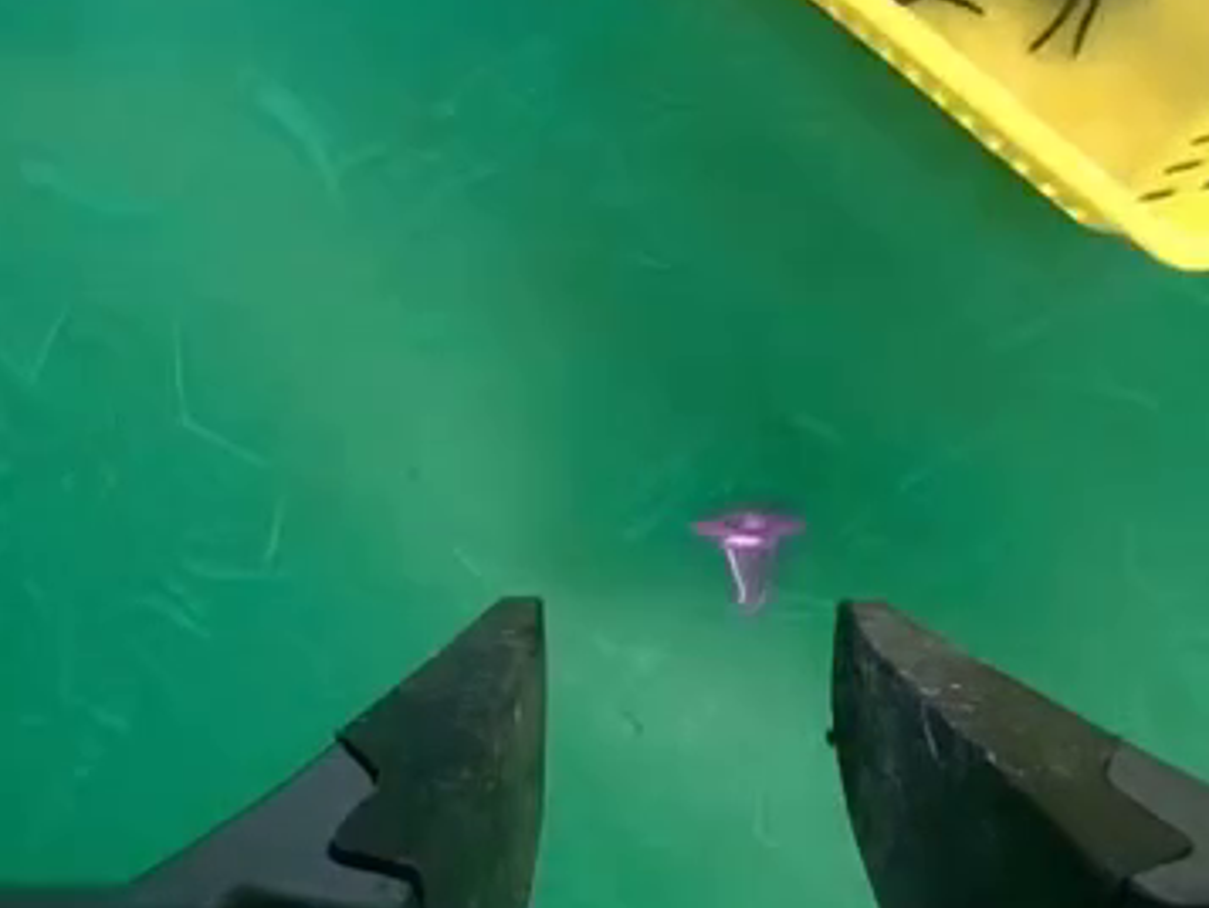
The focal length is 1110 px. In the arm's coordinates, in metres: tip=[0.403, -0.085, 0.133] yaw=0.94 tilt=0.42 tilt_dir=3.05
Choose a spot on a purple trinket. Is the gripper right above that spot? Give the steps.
Purple trinket: pixel (743, 543)
Going straight down, the gripper lands at: (804, 562)
Error right in the image: about -0.012 m
Error up in the image: about 0.003 m
Image right, in the arm's axes = (cos(yaw), sin(yaw)) = (cos(0.94), sin(0.94)) = (0.590, 0.808)
Image up, in the arm's axes = (-sin(yaw), cos(yaw)) = (-0.808, 0.590)
Move = error right * image right + error up * image up = -0.012 * (0.590, 0.808) + 0.003 * (-0.808, 0.590) = (-0.010, -0.008) m
Goal = tip + move = (0.403, -0.085) + (-0.010, -0.008) = (0.393, -0.093) m
Length of the move = sqrt((-0.010)^2 + (-0.008)^2) = 0.013 m
Lined up (within 0.02 m)? 0.013 < 0.02, so yes
